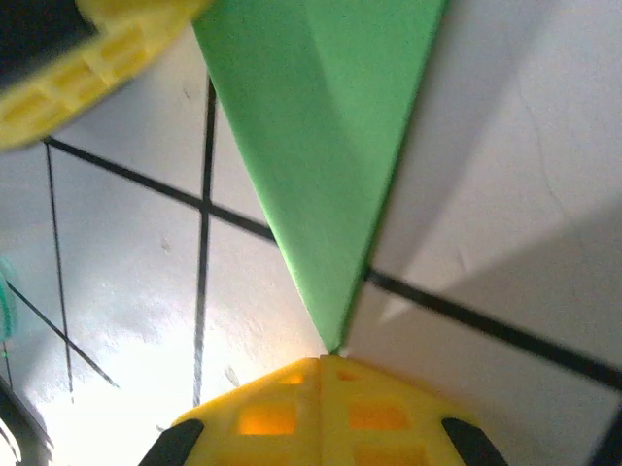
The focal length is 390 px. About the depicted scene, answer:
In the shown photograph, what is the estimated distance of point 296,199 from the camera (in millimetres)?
87

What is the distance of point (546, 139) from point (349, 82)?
0.036 m

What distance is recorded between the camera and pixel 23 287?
0.705ft

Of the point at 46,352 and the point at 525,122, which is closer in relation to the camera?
the point at 525,122

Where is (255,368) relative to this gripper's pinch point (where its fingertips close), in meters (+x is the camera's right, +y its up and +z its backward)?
(-0.018, -0.003, -0.016)

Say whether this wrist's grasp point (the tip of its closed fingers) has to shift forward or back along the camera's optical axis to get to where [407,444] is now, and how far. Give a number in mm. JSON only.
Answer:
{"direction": "back", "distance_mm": 36}

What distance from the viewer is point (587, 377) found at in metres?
0.061

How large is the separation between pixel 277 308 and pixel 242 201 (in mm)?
29

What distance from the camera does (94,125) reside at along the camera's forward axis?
0.133 m

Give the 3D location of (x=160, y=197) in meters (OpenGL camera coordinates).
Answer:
(-0.046, 0.012, -0.119)

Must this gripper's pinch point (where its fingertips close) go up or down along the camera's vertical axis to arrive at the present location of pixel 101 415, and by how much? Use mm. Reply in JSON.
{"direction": "down", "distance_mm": 53}

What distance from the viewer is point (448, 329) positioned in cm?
7.3

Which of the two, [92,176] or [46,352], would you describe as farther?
[46,352]

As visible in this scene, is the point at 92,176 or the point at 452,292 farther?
the point at 92,176

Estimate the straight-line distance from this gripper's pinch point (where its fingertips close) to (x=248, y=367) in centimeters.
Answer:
2.7

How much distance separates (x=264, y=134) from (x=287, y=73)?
0.047 feet

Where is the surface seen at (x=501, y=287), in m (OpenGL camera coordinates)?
(0.033, -0.009, -0.066)

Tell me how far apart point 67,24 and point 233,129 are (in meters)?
0.039

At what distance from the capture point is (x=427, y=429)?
0.196 feet

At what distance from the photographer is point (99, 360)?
6.85 inches

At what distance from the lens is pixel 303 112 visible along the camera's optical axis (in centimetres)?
8.1

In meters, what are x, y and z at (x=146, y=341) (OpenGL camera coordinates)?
(-0.062, -0.039, -0.144)

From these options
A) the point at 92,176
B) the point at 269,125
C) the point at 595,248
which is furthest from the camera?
the point at 92,176

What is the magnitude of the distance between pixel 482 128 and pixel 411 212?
19 millimetres

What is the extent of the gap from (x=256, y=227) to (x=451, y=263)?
0.049 metres

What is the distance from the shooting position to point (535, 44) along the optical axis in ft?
0.184

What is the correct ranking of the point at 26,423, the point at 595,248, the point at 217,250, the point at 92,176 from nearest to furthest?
the point at 595,248 → the point at 217,250 → the point at 92,176 → the point at 26,423
